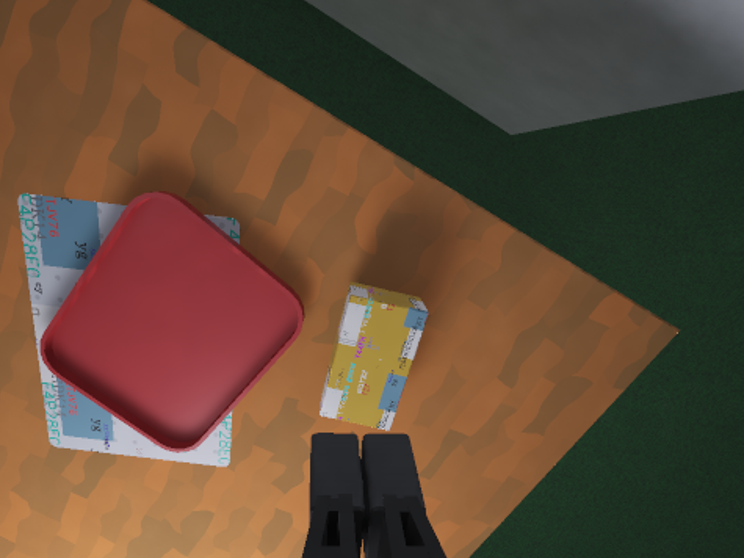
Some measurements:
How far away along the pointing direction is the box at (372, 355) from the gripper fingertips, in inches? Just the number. 9
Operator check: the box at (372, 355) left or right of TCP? right
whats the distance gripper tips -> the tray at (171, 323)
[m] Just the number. 0.36
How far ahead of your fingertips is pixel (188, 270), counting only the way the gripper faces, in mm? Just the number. 302
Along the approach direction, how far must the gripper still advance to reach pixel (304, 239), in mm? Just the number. 307
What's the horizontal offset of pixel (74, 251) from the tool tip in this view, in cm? left: 24
